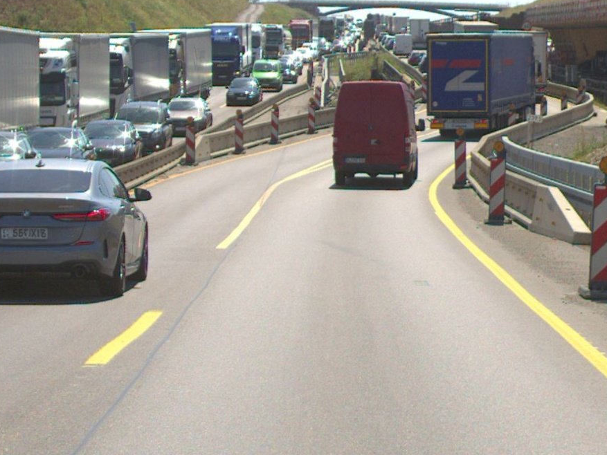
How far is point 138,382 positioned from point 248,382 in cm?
75

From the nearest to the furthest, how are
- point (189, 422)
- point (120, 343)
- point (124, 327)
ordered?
1. point (189, 422)
2. point (120, 343)
3. point (124, 327)

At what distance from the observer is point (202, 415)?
14309 mm

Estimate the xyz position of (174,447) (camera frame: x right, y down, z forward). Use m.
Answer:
(-0.69, 1.17, 12.74)

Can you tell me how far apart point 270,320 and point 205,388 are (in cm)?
607

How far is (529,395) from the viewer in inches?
616

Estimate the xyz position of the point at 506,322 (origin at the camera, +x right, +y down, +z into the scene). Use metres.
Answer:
(1.88, 0.87, 21.83)

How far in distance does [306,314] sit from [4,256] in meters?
2.98

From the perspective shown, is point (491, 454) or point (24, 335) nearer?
point (491, 454)

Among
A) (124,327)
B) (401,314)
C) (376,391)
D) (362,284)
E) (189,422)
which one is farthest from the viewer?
(362,284)

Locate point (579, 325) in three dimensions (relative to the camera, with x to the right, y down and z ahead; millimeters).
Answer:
(2503, 881, 21452)

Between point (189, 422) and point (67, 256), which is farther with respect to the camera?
point (67, 256)

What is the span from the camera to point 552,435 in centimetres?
1353

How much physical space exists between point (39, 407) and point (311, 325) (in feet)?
21.7

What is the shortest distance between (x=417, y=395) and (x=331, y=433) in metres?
2.03

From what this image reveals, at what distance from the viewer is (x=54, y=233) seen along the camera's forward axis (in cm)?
2312

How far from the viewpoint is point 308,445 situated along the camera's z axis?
41.9 feet

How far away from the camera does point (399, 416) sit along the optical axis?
14346 mm

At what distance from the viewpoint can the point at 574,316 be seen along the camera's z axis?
74.2 ft

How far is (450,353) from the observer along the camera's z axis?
18.5 m

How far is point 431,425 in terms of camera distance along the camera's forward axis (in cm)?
1393

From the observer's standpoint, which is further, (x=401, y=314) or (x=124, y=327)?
(x=401, y=314)

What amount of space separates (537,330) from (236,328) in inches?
104
